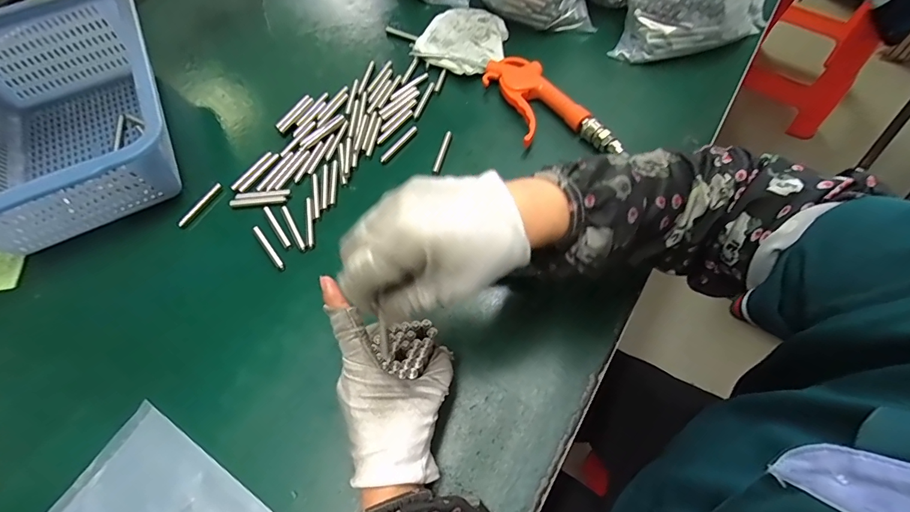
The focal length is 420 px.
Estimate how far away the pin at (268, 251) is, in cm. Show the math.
Opposite edges: (253, 226), (283, 270)
Real size ≈ 5.3 cm
Apparent size = √((283 - 253)² + (270 - 226)²) = 53 px
Depth = focal length × real size / apparent size = 420 × 5.3 / 53 = 42.0 cm
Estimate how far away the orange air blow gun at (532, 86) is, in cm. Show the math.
Opposite edges: (510, 56), (610, 153)
Real size ≈ 15.6 cm
Apparent size = √((610 - 510)² + (153 - 56)²) = 139 px
Depth = focal length × real size / apparent size = 420 × 15.6 / 139 = 47.1 cm
